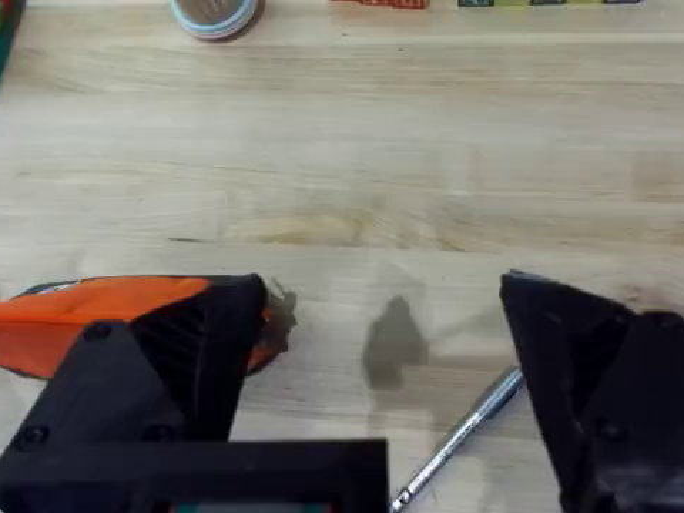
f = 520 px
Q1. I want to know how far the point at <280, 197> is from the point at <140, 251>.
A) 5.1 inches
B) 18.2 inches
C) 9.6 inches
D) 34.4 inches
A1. A

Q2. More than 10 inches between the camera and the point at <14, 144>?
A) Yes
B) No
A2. A

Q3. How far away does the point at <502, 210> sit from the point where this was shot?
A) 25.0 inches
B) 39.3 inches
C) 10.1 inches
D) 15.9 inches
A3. D

